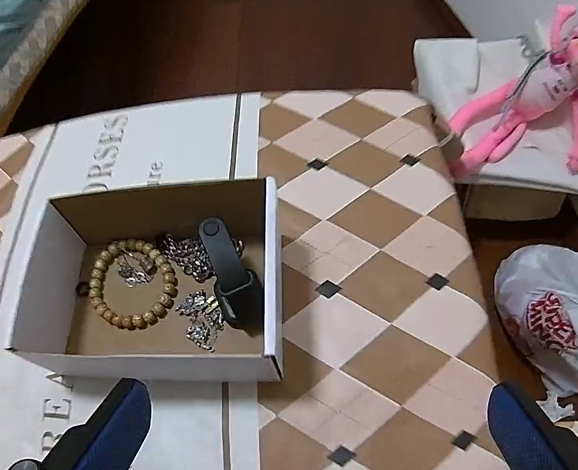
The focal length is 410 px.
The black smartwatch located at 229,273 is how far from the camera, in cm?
The black smartwatch located at 229,273 sits 25.6 centimetres from the camera.
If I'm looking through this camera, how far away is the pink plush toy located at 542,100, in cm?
The distance between the lens and the pink plush toy located at 542,100 is 65.5 centimetres.
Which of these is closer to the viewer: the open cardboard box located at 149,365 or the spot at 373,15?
Comparing how far the open cardboard box located at 149,365 and the spot at 373,15 are from the camera, the nearer is the open cardboard box located at 149,365.
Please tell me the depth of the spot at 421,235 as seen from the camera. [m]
The distance from the camera to the spot at 421,235 is 0.317 metres.
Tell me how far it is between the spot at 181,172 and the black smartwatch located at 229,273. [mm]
As the crow flies, the spot at 181,172 to the black smartwatch located at 229,273 is 152 millimetres.
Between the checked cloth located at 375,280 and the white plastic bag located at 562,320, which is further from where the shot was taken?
Out of the white plastic bag located at 562,320 and the checked cloth located at 375,280, the one further from the camera is the white plastic bag.
